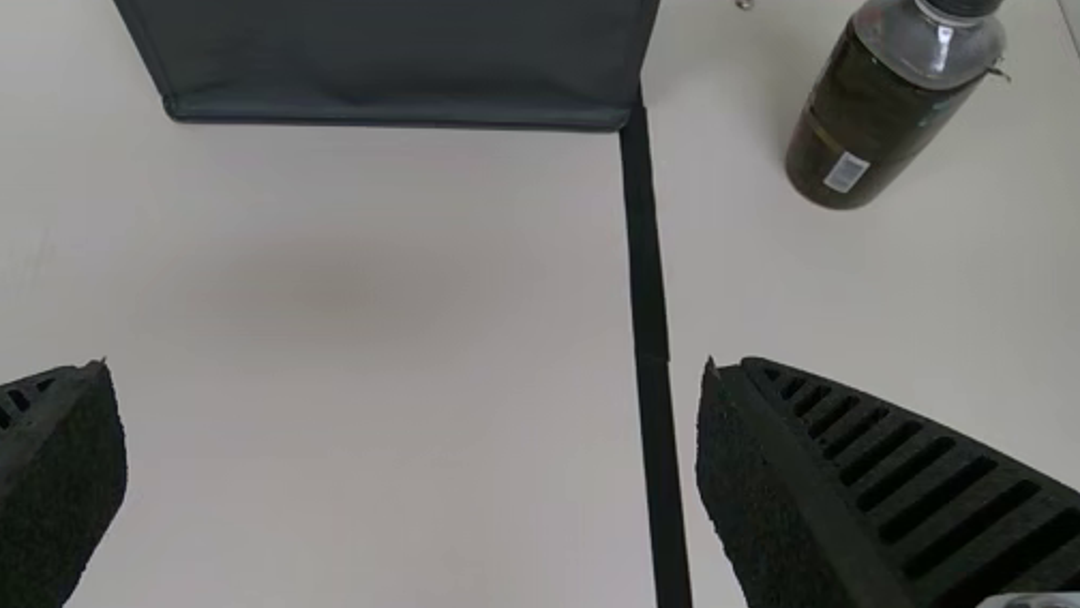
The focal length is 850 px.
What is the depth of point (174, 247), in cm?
50.0
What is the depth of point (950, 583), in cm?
7.1
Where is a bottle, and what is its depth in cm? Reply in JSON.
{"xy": [920, 48], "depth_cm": 40.1}
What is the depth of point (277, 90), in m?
0.524
